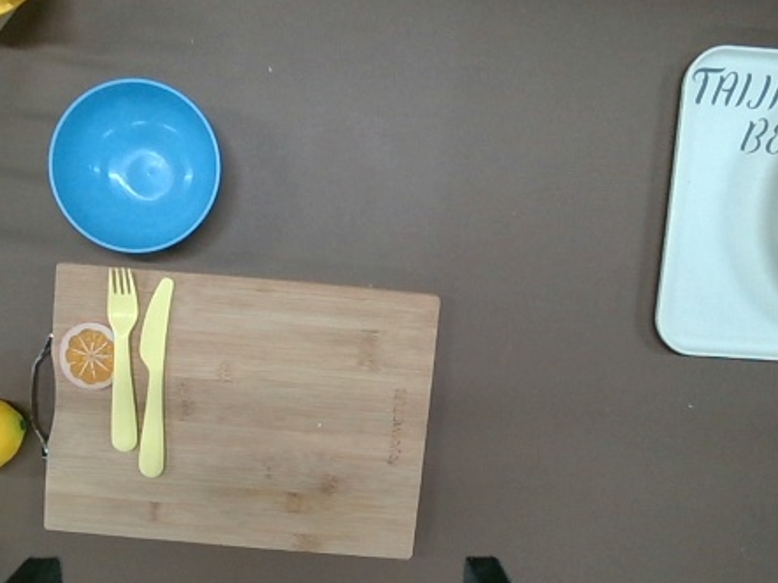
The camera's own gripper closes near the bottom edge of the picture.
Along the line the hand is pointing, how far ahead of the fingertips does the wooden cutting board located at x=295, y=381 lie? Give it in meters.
0.426 meters
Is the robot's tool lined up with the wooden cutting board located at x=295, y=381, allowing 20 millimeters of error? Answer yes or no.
No
